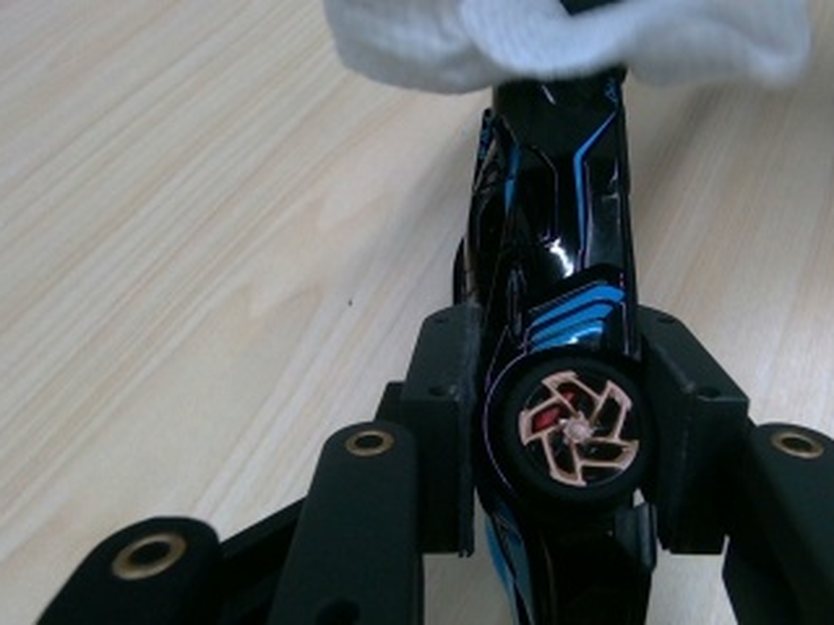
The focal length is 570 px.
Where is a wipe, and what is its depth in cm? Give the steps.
Position in the image: (572, 37)
Opposite edges: (337, 46), (809, 46)
Apparent size = 809 - 337 = 472 px
Real size ≈ 8.8 cm
Distance from the camera = focal length × real size / apparent size = 570 × 8.8 / 472 = 10.6 cm
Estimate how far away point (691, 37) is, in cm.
10.0
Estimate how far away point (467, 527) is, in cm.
7.8
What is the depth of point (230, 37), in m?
0.250
